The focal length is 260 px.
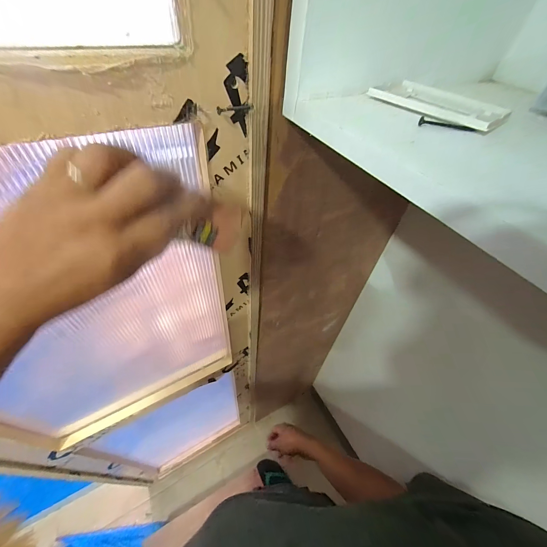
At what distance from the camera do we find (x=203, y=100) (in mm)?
238

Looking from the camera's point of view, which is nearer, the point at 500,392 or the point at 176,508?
the point at 500,392

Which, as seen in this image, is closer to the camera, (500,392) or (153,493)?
(500,392)

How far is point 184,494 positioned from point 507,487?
121.6 centimetres

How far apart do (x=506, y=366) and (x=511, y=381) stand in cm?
3.6

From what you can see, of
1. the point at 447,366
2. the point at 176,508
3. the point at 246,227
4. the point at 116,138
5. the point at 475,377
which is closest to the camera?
the point at 116,138

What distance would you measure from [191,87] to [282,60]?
0.297 ft

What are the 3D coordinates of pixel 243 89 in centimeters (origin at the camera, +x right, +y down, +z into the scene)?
(-2.9, -17.8, 24.9)

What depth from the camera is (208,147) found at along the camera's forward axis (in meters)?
0.27

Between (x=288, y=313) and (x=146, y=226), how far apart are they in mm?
515

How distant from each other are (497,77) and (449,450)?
0.88 metres

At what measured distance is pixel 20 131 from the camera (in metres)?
0.19

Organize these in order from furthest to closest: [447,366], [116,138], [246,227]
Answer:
1. [447,366]
2. [246,227]
3. [116,138]

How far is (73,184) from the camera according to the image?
15.6 cm

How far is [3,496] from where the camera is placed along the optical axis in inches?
45.13

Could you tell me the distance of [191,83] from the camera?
225 millimetres

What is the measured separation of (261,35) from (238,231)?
21.7 cm

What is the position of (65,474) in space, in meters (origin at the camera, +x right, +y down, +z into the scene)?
(-0.525, 0.508, 0.650)

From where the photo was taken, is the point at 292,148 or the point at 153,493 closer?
the point at 292,148

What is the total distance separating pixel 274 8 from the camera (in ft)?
0.70

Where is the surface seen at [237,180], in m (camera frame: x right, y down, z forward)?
(-0.044, -0.114, 0.318)

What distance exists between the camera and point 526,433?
0.53 metres

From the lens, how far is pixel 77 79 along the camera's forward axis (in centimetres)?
18.8
